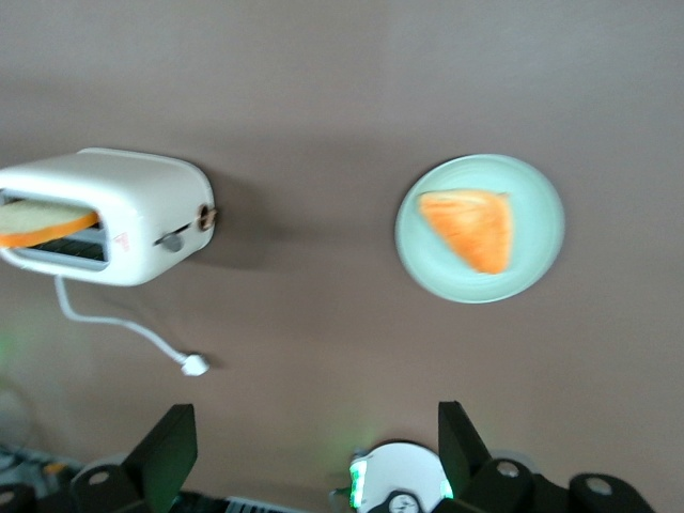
Give your best guess for how wide the green plate at (x=534, y=257) is. Measure in centimeters. -> 21.2
What's the camera's distance to the green plate at (x=534, y=257) in centimeters? -> 53.1
